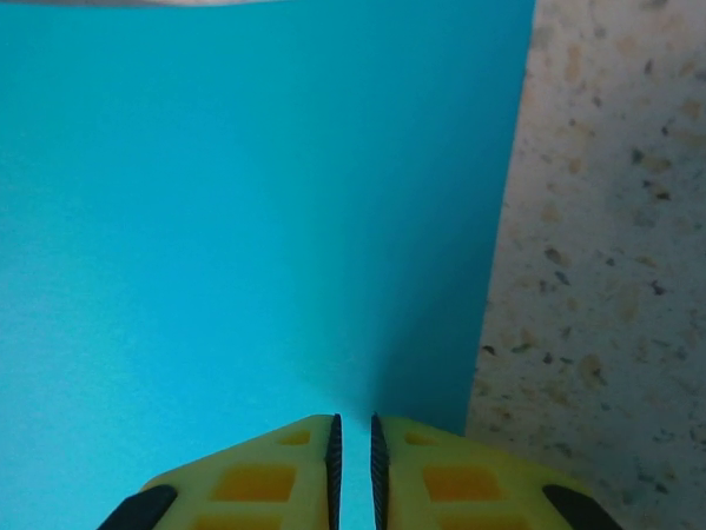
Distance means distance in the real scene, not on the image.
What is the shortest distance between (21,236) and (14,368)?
4.5cm

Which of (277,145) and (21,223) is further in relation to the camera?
(21,223)

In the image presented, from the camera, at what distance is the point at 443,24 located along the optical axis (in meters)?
0.074

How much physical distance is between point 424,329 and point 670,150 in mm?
47

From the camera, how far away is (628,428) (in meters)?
0.072

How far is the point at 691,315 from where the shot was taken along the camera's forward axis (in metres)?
0.065

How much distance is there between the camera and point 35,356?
0.142 metres

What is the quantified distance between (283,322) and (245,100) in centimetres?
4.8

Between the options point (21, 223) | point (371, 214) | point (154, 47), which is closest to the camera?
point (371, 214)

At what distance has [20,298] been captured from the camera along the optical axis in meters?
0.139

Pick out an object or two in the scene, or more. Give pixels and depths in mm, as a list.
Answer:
- blue paper (241, 213): 103 mm

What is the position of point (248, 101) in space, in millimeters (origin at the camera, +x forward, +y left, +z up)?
(96, 22, 34)

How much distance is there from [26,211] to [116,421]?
67 millimetres

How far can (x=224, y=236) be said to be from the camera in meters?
0.107

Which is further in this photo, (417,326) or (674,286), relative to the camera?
(417,326)

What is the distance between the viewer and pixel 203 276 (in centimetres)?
11.3

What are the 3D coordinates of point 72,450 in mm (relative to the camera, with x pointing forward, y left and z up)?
(145, 90, -59)

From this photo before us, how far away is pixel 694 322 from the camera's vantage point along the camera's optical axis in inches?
2.56
